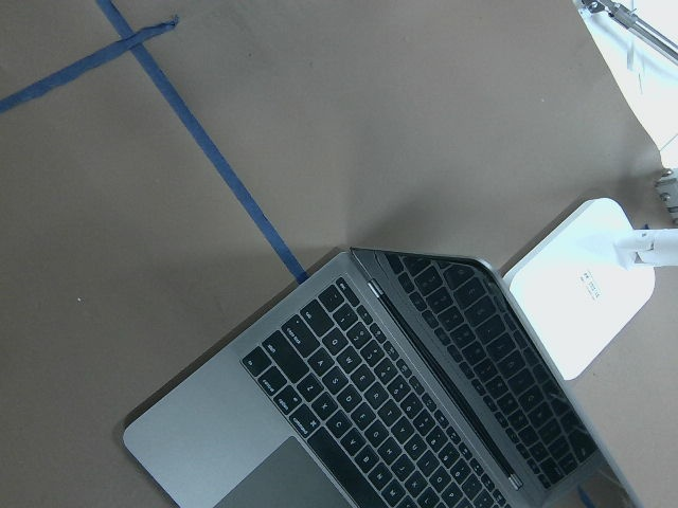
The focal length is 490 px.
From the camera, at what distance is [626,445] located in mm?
503

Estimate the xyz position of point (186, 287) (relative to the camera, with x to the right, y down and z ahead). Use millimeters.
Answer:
(-111, 22, 358)

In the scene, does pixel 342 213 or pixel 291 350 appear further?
pixel 342 213

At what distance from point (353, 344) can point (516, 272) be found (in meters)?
0.171

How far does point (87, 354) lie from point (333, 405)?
0.597 ft

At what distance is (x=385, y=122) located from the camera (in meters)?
0.424

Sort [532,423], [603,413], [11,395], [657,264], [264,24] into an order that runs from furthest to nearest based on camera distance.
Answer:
1. [603,413]
2. [657,264]
3. [532,423]
4. [264,24]
5. [11,395]

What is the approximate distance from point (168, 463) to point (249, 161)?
227 mm

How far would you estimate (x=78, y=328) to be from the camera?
0.332 metres

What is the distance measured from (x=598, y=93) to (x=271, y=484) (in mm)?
492

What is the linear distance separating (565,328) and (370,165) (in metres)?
0.242

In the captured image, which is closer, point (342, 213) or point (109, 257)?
point (109, 257)

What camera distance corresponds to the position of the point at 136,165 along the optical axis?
0.350m

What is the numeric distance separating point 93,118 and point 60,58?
0.045m

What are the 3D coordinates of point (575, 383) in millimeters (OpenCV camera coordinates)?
(233, 125, 485)

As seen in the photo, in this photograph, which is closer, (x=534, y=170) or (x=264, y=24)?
(x=264, y=24)

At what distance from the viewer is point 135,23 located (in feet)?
1.165

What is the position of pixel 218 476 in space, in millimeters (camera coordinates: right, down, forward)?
(-87, 160, 357)

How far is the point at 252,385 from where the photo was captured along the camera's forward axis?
368 millimetres

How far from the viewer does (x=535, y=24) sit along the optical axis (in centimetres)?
49.0

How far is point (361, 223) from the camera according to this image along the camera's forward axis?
411 millimetres

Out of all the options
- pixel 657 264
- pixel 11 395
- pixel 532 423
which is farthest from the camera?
pixel 657 264

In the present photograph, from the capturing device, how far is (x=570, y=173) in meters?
0.496
